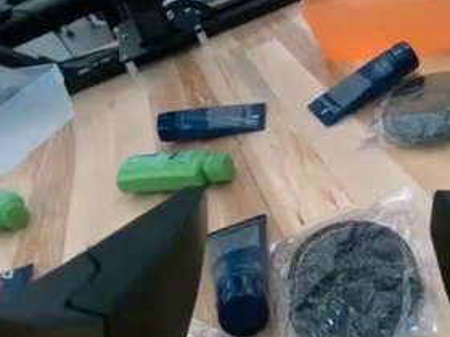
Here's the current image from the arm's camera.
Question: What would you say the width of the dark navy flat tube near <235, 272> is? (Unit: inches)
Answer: 1.3 in

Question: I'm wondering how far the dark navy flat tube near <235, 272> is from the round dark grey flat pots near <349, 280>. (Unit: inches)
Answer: 2.6 in

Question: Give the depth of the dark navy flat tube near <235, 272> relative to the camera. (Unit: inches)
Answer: 11.9 in

